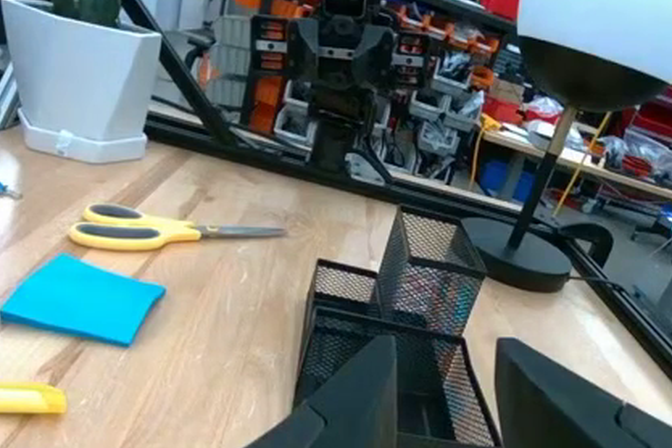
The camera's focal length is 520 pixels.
How much distance separates the camera from the organizer @ column 431, row 271? Round it.
Answer: about 13 inches
